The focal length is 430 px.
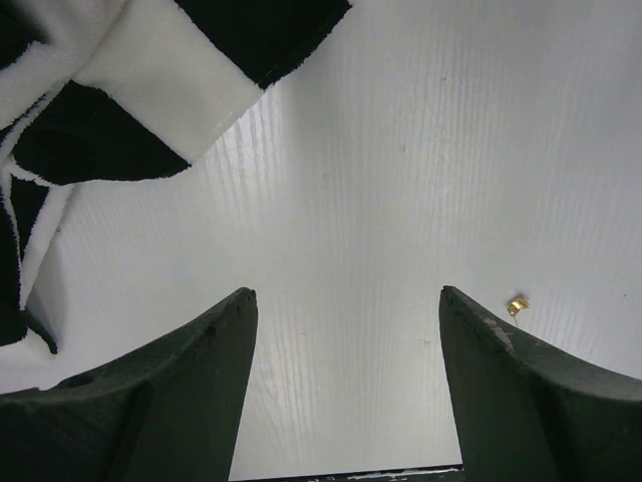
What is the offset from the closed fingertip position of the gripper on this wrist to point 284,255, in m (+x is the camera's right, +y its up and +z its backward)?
(-0.030, 0.010, -0.111)

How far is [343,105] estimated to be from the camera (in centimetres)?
21.6

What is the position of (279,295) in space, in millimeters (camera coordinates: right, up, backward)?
(-26, -34, -274)

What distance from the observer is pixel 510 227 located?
249 mm

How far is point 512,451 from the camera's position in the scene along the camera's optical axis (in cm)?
7.9

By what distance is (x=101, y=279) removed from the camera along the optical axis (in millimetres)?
268

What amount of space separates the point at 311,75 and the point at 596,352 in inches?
10.79

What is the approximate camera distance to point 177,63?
0.20 meters

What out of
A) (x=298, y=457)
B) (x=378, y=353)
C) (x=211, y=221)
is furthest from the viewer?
(x=298, y=457)

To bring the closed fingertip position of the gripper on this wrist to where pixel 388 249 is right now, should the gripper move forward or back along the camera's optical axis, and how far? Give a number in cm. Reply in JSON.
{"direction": "forward", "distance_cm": 10.8}

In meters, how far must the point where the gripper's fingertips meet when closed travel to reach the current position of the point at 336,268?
0.12

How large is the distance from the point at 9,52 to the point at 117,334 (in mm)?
189

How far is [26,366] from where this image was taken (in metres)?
0.28

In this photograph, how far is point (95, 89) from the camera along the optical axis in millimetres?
196

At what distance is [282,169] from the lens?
233 millimetres

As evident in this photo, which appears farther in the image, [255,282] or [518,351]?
[255,282]

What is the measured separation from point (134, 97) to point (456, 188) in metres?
0.17

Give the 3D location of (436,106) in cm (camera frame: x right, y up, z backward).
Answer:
(5.9, 6.8, -21.5)

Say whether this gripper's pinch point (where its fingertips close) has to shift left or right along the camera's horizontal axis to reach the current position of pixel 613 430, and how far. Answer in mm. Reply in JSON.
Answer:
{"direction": "right", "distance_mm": 25}

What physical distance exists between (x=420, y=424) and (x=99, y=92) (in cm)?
30.7

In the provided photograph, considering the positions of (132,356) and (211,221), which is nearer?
(132,356)

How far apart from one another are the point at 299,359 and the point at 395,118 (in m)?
0.17

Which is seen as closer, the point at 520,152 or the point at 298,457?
the point at 520,152

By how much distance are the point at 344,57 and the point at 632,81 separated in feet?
0.48

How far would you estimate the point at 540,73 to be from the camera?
8.13 inches

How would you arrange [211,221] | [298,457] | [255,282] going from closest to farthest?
[211,221], [255,282], [298,457]

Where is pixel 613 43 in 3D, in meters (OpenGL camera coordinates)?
(0.142, 0.096, -0.199)
